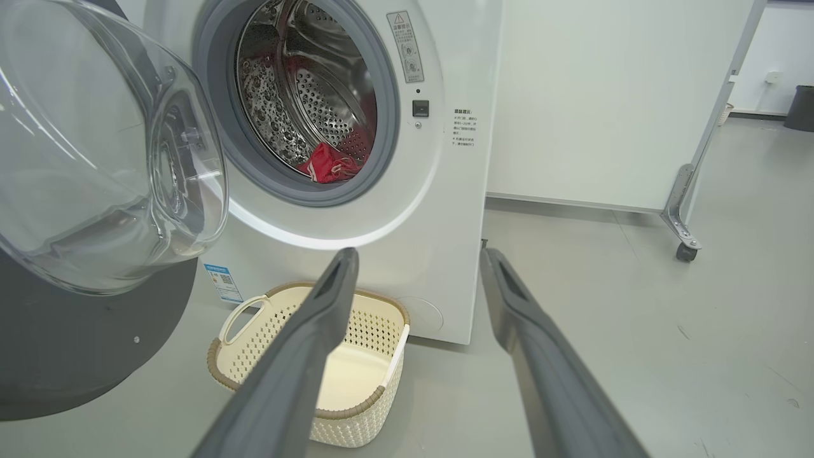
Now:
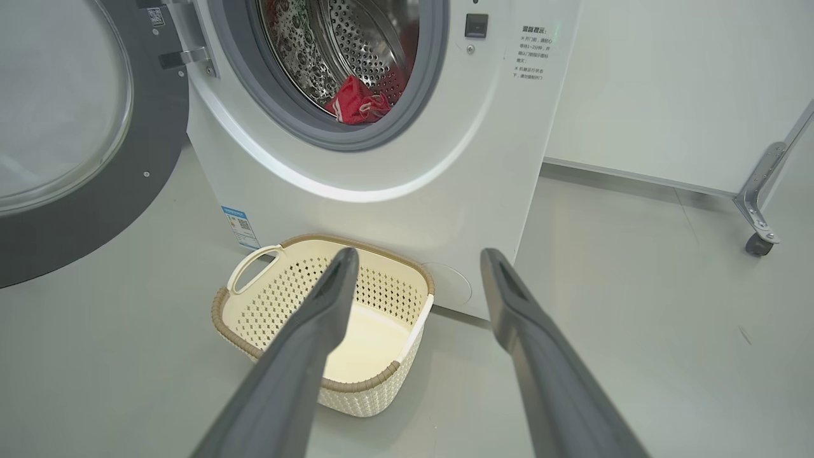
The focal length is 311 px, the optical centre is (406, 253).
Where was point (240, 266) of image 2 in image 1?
[229, 318]
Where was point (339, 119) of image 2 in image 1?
[314, 179]
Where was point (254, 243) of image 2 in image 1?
[236, 296]
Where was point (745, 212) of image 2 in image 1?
[670, 224]
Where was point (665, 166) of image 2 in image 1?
[599, 193]
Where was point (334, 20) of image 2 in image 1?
[301, 91]
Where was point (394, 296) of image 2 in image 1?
[374, 332]
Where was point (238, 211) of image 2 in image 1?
[220, 267]
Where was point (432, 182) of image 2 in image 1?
[398, 228]
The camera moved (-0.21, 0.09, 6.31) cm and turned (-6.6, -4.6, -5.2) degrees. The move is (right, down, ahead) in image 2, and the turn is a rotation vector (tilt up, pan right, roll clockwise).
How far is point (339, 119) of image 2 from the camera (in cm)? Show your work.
In image 1: (314, 179)
Lens distortion: small
With the camera's turn undone = (314, 179) rotated by (6.6, 4.6, 5.2) degrees = (347, 135)
Shift in y = 135 - 119 = 16 px
Pixels from centre = 135 - 253 = -118 px
Depth = (focal length * move down - pixels from centre * move ahead) / shift = (311 * 0.09 - (-118) * 6.31) / 16 = (27.99 - (-744.58)) / 16 = 772.57 / 16 = 48.3 cm
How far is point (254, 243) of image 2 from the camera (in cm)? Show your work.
In image 1: (236, 296)
Lens distortion: small
With the camera's turn undone = (236, 296) rotated by (6.6, 4.6, 5.2) degrees = (267, 245)
Shift in x = 267 - 254 = 13 px
Pixels from centre = 267 - 406 = -139 px
Depth = (focal length * move right - pixels from centre * move ahead) / shift = (311 * (-0.21) - (-139) * 6.31) / 13 = (-65.31 - (-877.09)) / 13 = 811.78 / 13 = 62.4 cm
